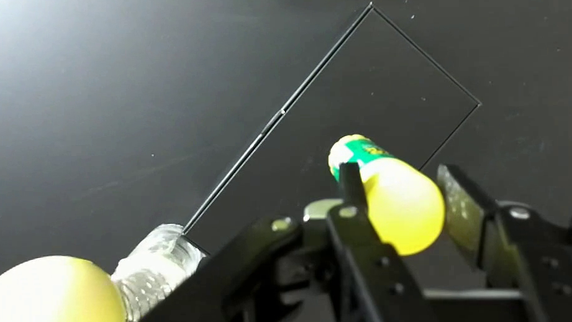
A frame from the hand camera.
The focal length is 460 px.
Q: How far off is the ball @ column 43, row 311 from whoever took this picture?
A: 20.6cm.
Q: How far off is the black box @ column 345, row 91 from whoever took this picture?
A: 28.8cm.
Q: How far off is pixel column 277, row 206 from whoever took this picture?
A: 30.8cm.
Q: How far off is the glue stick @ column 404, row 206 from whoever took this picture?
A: 12.7cm.
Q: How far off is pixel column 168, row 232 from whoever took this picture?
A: 38.1cm.
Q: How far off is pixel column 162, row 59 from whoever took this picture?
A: 36.2cm.
